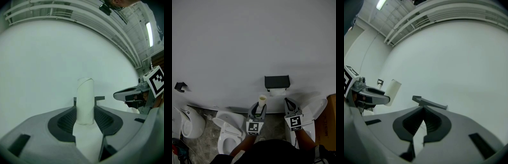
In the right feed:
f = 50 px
Looking at this photo, is the spot at (394, 88) or the spot at (424, 57) farther from where the picture was taken?
=> The spot at (424, 57) lies farther out.
Please report the distance between the lens and the spot at (460, 78). I need it in mm.
=> Close to 243 mm.
What's the spatial distance between the spot at (394, 88) and the spot at (462, 45), in mm?
=> Roughly 539 mm.
Checking: how far is the spot at (443, 42) from my camera right now, in mm?
=> The depth is 378 mm.
How far is the spot at (444, 91) away from the spot at (460, 78), in mm?
=> Best guess: 120 mm.
Is the spot at (405, 78) less than 600 mm out from the lens? Yes or no?
=> yes
